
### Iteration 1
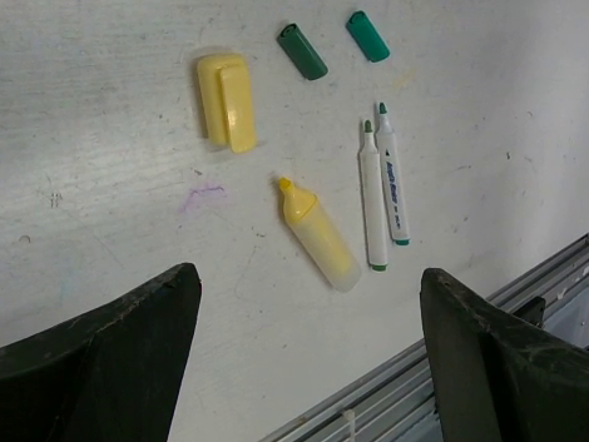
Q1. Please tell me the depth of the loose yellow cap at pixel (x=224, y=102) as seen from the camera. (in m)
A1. Roughly 0.227 m.


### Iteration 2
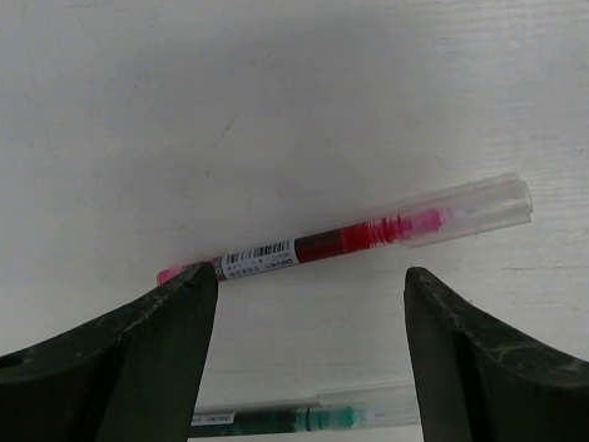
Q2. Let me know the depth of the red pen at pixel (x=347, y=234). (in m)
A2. Roughly 0.178 m.

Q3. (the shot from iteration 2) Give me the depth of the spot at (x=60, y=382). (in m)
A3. Roughly 0.067 m.

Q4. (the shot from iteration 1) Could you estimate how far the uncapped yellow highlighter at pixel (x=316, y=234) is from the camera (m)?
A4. Roughly 0.297 m.

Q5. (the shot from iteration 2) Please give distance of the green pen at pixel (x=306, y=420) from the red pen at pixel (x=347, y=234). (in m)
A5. Roughly 0.087 m.

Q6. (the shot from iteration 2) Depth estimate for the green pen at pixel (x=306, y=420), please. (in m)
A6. Roughly 0.210 m.

